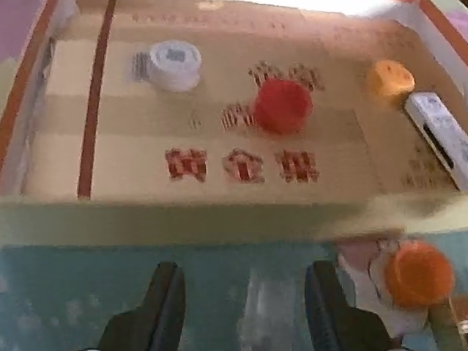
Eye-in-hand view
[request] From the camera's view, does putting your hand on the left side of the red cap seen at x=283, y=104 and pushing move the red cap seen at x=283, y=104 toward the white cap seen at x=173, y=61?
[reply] no
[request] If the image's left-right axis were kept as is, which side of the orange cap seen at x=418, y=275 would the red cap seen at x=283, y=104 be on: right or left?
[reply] left
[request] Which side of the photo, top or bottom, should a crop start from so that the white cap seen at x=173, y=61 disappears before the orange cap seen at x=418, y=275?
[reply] top
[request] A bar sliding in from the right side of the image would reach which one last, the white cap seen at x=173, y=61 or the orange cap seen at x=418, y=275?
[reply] the white cap
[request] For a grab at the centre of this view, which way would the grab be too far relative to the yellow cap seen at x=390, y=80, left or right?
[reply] left
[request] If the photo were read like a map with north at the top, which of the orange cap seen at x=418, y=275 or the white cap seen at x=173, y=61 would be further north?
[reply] the white cap
